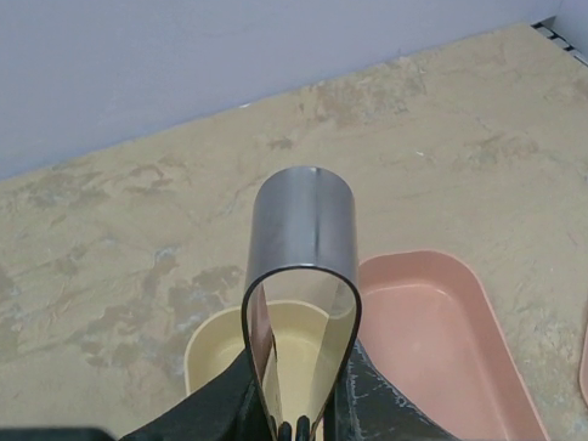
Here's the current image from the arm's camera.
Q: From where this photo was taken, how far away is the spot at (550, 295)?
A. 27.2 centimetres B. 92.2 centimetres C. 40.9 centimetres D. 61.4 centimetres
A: C. 40.9 centimetres
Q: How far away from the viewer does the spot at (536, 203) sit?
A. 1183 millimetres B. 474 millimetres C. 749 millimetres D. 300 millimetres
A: B. 474 millimetres
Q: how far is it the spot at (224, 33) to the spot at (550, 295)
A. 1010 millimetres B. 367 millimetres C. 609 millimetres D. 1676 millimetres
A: B. 367 millimetres
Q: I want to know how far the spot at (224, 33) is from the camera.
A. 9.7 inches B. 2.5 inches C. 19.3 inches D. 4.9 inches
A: C. 19.3 inches
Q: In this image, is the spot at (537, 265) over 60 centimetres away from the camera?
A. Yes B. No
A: B. No
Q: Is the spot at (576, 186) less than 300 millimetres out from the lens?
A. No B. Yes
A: A. No
